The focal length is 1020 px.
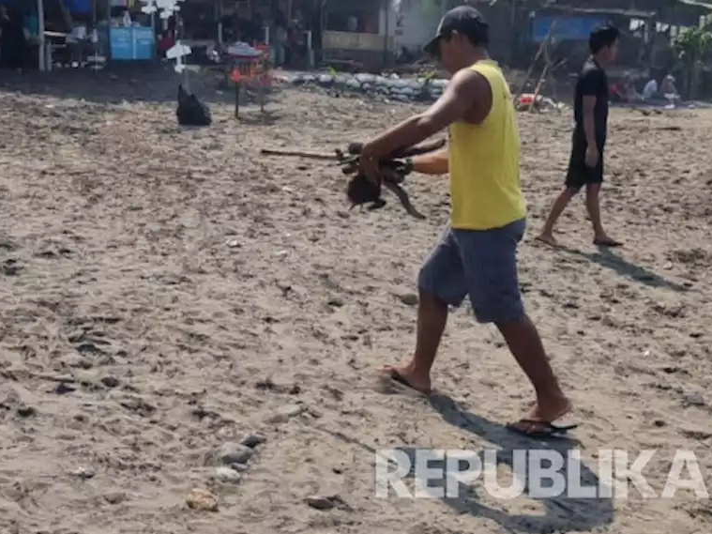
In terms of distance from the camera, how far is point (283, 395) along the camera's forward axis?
14.7 ft

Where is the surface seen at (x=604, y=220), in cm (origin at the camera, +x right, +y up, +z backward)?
(217, 41, -907)

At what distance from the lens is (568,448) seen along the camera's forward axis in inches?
167

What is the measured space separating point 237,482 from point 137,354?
1.34 metres

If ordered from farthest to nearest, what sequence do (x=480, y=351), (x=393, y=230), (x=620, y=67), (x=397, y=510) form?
1. (x=620, y=67)
2. (x=393, y=230)
3. (x=480, y=351)
4. (x=397, y=510)

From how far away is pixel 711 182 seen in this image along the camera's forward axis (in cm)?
1098

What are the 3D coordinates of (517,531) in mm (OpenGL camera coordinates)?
(554, -912, -3534)

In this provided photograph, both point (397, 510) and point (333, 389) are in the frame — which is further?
point (333, 389)

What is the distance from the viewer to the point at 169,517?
132 inches

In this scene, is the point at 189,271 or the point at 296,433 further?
the point at 189,271

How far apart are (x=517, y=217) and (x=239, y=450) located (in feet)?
4.67

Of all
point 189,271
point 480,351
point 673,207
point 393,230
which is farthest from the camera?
point 673,207

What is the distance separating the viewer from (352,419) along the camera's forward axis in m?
4.30

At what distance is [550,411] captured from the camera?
4262 millimetres

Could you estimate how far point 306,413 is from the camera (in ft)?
14.1

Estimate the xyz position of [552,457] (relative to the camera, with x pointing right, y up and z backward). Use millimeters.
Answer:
(785, -765, -4129)

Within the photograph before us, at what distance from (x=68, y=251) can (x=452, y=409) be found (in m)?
3.19

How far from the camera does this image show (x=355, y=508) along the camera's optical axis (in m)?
3.57

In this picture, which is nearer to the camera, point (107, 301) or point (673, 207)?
point (107, 301)

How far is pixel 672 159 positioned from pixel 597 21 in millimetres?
16586

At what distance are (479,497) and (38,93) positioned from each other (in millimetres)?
14337

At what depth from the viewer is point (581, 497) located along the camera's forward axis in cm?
386

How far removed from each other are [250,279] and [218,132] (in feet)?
24.8
